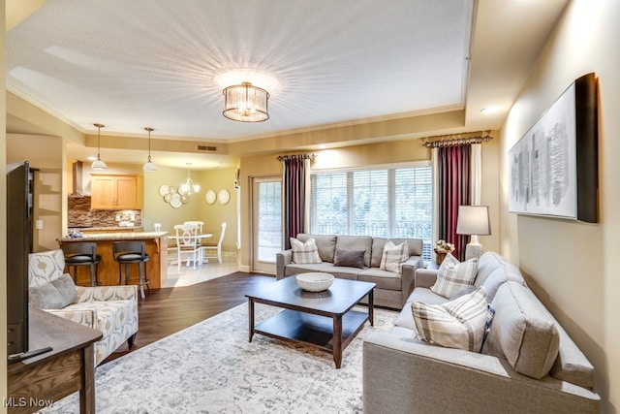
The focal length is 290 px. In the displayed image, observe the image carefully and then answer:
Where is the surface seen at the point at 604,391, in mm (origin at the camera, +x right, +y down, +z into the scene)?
(1304, 814, 1273)

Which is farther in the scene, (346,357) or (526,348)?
(346,357)

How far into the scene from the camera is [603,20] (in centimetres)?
126

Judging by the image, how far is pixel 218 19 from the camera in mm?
2121

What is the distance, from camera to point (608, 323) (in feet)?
4.09

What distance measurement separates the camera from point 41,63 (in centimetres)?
276

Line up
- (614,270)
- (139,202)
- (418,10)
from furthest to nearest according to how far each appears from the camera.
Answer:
1. (139,202)
2. (418,10)
3. (614,270)

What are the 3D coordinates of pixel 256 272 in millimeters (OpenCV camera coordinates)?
(-1155, 1415, 6188)

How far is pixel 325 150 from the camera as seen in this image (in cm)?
542

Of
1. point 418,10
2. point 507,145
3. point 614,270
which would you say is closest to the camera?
point 614,270

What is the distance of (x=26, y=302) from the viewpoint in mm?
1041

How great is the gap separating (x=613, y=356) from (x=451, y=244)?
292 cm

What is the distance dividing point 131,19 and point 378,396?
2995 mm

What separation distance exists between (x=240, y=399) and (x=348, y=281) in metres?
1.81

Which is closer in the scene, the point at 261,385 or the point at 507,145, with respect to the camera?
the point at 261,385

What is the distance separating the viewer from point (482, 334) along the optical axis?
1621 millimetres

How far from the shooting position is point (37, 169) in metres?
4.24

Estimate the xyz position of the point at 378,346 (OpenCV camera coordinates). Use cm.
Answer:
(39, 79, 163)

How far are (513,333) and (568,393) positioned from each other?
10.3 inches

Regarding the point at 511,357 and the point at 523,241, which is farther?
the point at 523,241

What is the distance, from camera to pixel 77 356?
4.04ft

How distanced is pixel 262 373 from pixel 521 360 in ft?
6.17

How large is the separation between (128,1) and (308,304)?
270cm
